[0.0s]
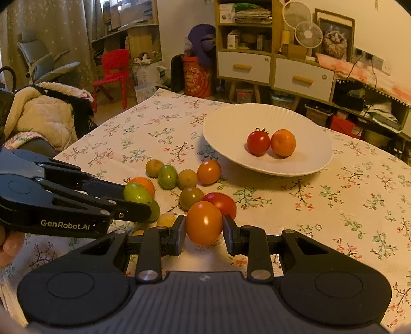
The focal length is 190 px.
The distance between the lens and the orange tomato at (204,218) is 0.132 m.
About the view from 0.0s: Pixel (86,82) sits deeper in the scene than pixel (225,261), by 1.572 m.
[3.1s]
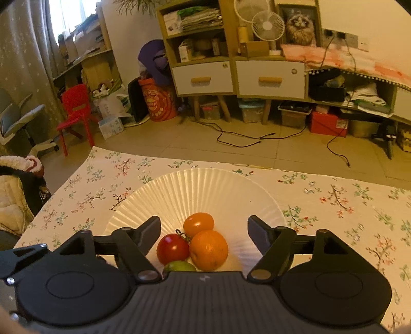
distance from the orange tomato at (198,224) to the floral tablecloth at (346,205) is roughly 0.205 m
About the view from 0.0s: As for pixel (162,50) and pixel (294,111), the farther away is pixel (162,50).
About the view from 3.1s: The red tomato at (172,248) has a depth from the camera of 0.187 m.
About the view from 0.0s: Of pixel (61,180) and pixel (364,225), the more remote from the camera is pixel (364,225).
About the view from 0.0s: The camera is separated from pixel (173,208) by 0.231 m.
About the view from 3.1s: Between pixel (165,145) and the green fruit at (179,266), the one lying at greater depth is pixel (165,145).
